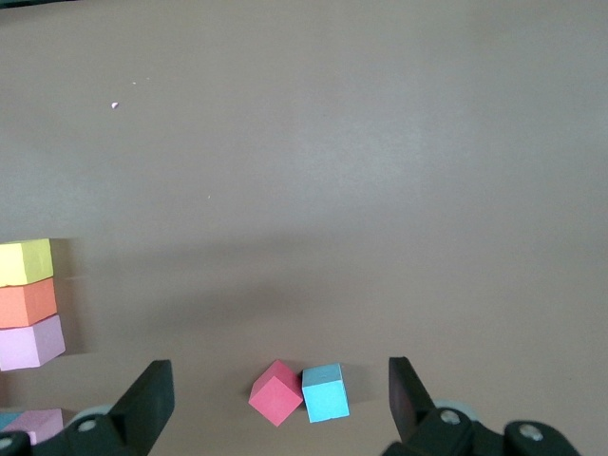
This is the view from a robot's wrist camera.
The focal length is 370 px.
(1) How far is the spot at <203, 255> from the stray blue block at <326, 393>?
Solution: 0.287 m
(2) How far is the spot at <416, 219> from the spot at <379, 70>?
Solution: 0.238 m
(3) How far is the spot at <518, 211> from the spot at <438, 108>?
Solution: 0.207 m
(4) How far is the spot at <402, 56> from the spot at <219, 22>?
Solution: 0.283 m
(5) How far back from the lens is the spot at <438, 108>?
Solution: 0.567 m
(6) Work out how far the stray blue block at <326, 393> is from the camera's viewpoint.
Solution: 0.554 m
(7) From the camera, how far is the spot at <203, 255>?
Solution: 0.590 m
